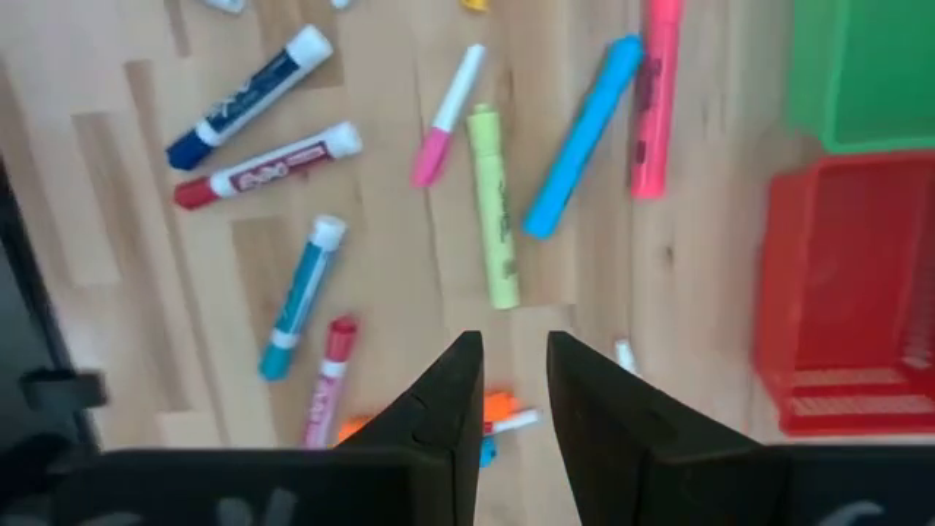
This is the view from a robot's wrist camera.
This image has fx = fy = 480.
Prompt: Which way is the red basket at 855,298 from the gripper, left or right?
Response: Right!

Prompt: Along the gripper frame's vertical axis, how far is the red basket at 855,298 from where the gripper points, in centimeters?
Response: Move 6.7 centimeters down.

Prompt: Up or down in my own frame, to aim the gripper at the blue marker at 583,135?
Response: It's up.

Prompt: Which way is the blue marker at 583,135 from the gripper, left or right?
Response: Right!

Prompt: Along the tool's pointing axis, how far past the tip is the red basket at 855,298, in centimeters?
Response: Still 17.4 centimeters.

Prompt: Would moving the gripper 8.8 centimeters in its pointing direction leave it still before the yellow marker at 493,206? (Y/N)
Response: Y.

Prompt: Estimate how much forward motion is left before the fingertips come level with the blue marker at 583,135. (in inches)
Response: Still 7.0 inches.

